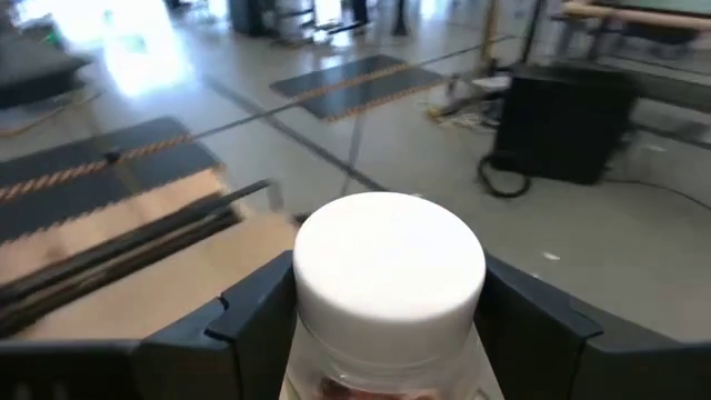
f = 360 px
Input: Can you tell whether the white cap is broader than 60 mm? Format: JSON
Output: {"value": false}
